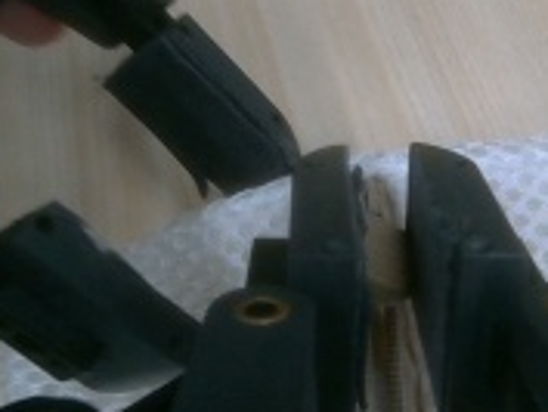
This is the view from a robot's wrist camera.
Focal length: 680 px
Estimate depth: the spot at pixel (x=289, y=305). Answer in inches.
2.7 inches
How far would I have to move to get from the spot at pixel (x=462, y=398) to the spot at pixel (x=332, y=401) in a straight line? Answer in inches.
0.6 inches
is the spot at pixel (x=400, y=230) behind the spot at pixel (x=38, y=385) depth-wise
No
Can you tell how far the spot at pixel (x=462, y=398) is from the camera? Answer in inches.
3.0 inches
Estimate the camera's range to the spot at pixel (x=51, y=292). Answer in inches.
4.4 inches
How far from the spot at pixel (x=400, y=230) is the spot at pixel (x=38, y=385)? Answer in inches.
4.1 inches
